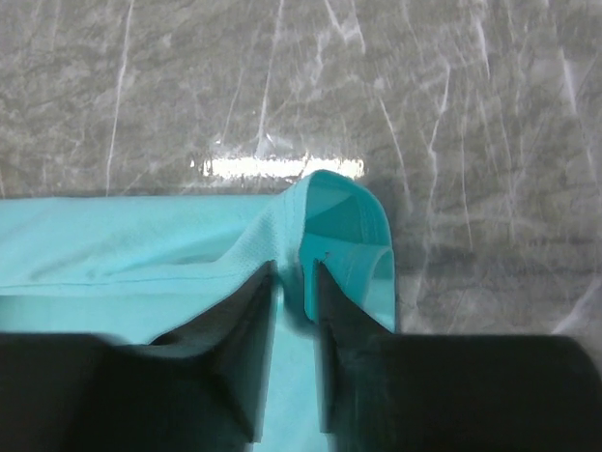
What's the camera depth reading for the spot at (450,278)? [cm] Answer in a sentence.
The image puts the spot at (450,278) at a depth of 17.8 centimetres.
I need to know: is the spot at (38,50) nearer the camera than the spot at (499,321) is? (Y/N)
N
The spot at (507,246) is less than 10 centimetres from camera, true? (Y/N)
N
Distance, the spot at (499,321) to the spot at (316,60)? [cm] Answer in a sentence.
From the spot at (499,321) to the spot at (316,60) it is 15.5 centimetres.
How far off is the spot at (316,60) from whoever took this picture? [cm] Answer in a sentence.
The depth of the spot at (316,60) is 19.4 centimetres.
